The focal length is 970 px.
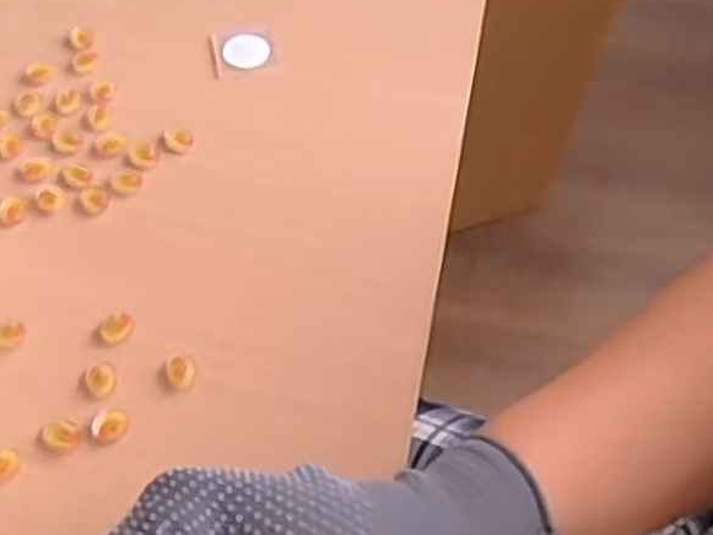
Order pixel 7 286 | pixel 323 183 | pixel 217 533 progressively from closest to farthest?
pixel 217 533 → pixel 7 286 → pixel 323 183

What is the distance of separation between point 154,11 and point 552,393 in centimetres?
28.7

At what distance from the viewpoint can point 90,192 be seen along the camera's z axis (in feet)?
1.387

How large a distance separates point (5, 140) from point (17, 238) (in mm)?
57

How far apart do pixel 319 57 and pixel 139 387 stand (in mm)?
193

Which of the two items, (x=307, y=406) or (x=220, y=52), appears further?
(x=220, y=52)

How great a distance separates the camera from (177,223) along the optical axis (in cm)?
41.6

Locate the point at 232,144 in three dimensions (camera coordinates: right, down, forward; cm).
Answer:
(-5.7, -5.7, 44.4)

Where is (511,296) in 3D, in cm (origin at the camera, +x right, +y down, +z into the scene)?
(19.2, 3.6, 125.7)

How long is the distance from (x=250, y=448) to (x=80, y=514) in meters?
0.067

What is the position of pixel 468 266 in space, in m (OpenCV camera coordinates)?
(0.140, -0.001, 1.266)

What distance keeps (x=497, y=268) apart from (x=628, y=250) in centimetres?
19.5

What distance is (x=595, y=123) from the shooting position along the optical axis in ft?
4.511

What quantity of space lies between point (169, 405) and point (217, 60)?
18.5 cm

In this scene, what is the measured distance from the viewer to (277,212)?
0.425 m

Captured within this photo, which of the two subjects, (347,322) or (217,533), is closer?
(217,533)

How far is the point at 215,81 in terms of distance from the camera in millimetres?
465

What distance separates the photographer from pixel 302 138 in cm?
44.9

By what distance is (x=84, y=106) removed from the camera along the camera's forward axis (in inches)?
17.69

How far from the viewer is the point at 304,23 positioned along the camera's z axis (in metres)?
0.482

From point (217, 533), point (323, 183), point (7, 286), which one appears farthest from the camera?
point (323, 183)

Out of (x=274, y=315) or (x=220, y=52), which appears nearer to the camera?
(x=274, y=315)

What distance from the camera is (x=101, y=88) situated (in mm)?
455
